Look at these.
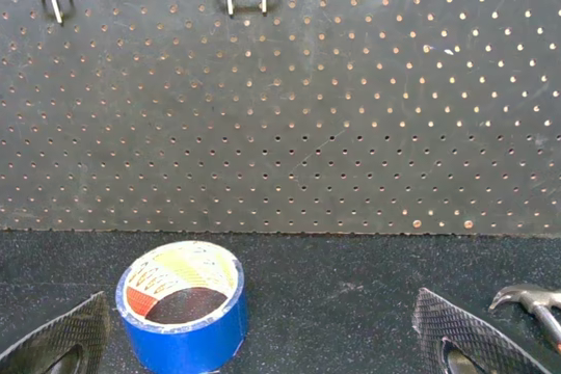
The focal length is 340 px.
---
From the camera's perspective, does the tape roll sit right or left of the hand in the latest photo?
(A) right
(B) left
B
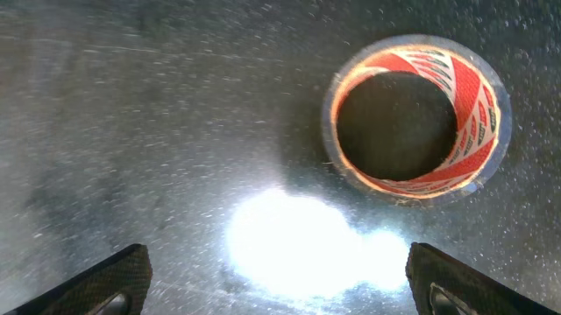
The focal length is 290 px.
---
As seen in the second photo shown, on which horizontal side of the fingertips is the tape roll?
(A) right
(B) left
A
